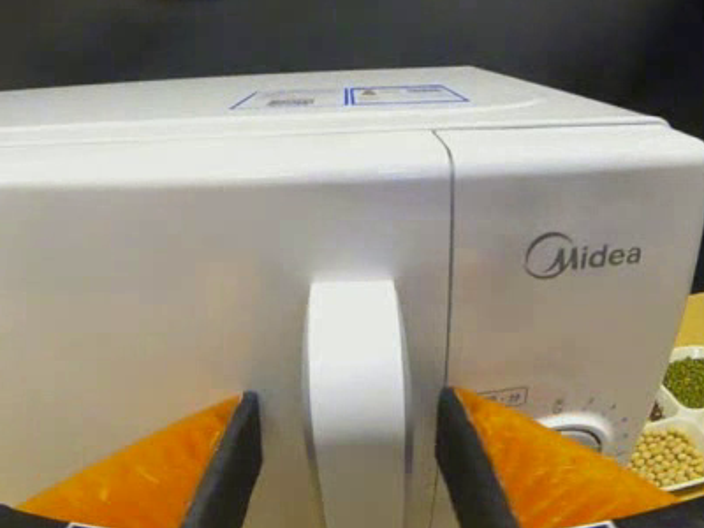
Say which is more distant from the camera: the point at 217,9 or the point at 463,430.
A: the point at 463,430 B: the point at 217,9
B: the point at 217,9
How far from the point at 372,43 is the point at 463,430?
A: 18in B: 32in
A: 18in
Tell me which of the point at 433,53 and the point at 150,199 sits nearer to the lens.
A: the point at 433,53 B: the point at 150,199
B: the point at 150,199
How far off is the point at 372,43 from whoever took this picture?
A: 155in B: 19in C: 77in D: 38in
B: 19in
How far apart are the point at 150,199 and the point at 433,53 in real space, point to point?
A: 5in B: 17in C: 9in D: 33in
B: 17in
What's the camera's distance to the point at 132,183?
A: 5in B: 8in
A: 5in
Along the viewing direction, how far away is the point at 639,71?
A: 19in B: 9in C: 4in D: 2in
A: 19in
